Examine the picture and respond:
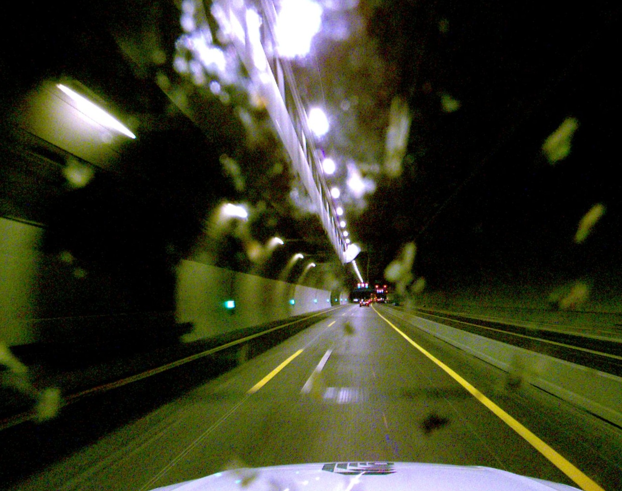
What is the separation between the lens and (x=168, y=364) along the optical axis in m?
11.2

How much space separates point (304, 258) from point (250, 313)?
12.3 meters

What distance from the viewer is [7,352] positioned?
8324 mm

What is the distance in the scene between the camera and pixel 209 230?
17.1 meters

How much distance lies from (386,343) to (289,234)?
1105cm

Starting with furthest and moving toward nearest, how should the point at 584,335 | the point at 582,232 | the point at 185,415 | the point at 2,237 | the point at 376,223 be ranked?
the point at 376,223 > the point at 582,232 > the point at 584,335 > the point at 2,237 > the point at 185,415

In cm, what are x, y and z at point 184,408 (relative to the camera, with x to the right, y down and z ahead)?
(-180, 233, 633)

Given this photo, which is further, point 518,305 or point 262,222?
point 518,305

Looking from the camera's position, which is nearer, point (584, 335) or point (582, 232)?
point (584, 335)

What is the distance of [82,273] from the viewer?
12.7m

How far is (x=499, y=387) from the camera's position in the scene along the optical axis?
692 centimetres

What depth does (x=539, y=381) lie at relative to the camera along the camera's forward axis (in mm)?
6668

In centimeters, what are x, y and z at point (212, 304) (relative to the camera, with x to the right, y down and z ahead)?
(-427, 262, 1989)

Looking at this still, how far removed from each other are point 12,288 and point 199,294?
9.68m

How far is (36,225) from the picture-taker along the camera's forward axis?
30.4ft

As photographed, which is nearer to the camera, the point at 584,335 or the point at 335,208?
the point at 584,335

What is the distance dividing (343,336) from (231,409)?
12610 millimetres

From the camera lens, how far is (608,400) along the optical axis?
15.6 ft

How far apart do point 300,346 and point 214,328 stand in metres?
5.99

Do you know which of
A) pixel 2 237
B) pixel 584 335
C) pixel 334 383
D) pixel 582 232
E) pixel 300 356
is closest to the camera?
pixel 334 383

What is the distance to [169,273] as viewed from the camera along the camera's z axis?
640 inches

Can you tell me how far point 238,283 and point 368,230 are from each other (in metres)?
20.6

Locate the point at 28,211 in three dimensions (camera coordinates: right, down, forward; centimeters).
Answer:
(-520, -58, 893)
